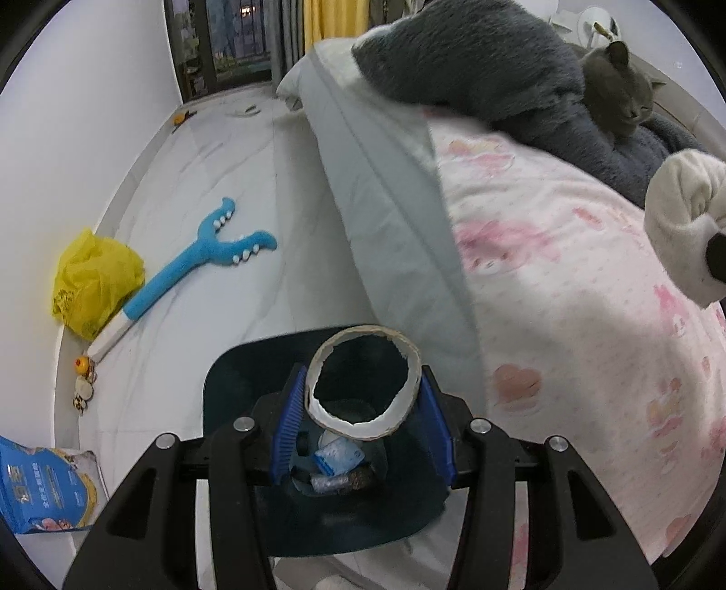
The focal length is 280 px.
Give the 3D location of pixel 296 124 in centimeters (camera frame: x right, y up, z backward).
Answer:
(-30.5, 83.3, -110.1)

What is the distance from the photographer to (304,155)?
3.073 ft

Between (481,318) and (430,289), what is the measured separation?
0.204ft

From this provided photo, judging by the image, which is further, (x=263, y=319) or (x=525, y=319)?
(x=263, y=319)

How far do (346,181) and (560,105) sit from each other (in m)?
0.310

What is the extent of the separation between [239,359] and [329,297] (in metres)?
0.362

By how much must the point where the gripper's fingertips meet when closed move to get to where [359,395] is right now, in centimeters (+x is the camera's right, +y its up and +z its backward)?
(-0.2, -13.5, -35.1)

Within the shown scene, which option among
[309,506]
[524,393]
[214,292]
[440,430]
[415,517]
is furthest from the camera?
[214,292]

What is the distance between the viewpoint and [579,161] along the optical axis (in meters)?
0.197

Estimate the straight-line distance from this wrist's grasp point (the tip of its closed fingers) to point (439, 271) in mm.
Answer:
112

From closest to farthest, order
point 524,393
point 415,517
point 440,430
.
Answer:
point 440,430
point 524,393
point 415,517

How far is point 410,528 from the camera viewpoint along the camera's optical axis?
0.625 ft

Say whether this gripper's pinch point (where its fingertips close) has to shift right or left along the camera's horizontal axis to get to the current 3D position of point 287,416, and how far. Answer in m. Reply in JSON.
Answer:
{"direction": "left", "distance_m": 0.024}

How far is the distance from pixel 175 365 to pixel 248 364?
381 millimetres

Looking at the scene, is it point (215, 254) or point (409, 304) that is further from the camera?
point (215, 254)

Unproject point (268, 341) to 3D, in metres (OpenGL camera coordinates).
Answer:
(-0.095, -0.042, -0.275)

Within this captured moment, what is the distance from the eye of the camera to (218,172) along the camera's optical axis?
90.3 cm

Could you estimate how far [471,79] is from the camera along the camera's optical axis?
0.172 meters

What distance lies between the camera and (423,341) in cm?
23.4

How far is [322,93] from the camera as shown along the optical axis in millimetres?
510

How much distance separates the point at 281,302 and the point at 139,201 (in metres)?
0.879

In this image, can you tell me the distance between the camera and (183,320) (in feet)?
1.902

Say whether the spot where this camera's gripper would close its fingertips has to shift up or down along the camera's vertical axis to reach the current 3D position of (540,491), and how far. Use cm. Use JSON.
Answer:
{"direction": "down", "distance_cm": 1.8}

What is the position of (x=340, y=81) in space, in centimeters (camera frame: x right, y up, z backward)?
(-3.6, 39.2, -38.6)

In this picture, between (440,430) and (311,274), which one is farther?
(311,274)

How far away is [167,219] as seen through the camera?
0.768m

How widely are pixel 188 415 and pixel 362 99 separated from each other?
65.4 centimetres
